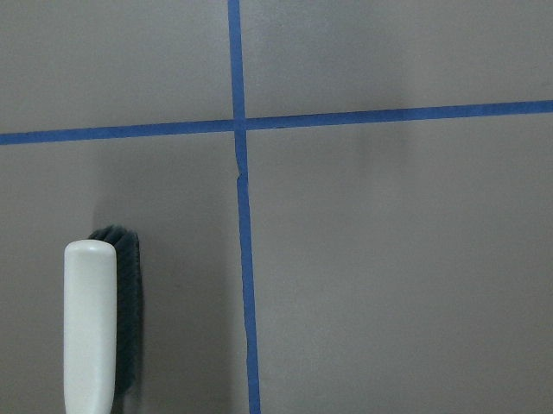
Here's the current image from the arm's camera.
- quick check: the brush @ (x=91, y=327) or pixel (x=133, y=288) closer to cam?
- That would be the brush @ (x=91, y=327).
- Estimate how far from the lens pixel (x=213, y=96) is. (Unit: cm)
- Estimated at 34.5cm.
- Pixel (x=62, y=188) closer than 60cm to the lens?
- yes
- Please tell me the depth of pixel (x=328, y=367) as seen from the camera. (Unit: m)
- Close to 0.354m.
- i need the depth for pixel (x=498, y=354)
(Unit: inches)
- The camera is 13.6in from pixel (x=498, y=354).
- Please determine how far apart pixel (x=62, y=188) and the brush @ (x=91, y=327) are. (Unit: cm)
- That's roughly 13.0cm.
